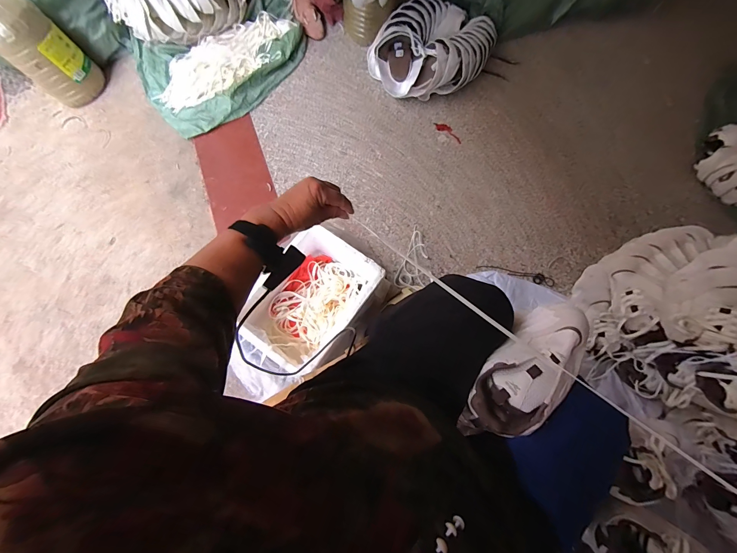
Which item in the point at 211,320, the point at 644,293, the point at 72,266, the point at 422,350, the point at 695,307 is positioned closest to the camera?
the point at 211,320

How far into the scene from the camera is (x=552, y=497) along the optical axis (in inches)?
16.64

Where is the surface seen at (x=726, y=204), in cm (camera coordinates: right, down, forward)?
(119.8, -24.3, 107.1)

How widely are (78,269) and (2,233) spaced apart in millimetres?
412

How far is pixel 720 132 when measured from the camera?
1.111 meters

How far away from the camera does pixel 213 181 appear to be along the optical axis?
1086 mm

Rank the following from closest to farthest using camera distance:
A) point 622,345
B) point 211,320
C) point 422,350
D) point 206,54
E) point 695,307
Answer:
point 211,320 → point 422,350 → point 695,307 → point 622,345 → point 206,54

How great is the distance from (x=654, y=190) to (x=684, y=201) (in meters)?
0.101

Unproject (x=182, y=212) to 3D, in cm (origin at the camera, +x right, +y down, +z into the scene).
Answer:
(-62.5, -21.6, 107.3)

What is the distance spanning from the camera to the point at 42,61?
1.084 meters

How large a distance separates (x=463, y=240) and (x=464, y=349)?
2.043ft

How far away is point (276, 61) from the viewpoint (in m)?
1.208

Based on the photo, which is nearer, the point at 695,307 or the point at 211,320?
the point at 211,320

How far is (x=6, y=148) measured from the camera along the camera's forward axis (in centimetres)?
123.6

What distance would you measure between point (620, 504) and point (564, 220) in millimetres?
784

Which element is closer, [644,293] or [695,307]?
[695,307]

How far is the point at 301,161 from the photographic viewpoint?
43.93 inches

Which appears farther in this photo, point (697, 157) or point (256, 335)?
point (697, 157)

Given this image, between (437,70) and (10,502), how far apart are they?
1.323m

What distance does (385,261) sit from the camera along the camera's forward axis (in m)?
1.003

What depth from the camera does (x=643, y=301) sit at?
744 millimetres

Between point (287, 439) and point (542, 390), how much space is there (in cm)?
37.6

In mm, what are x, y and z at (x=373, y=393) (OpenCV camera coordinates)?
(7, 156, 424)
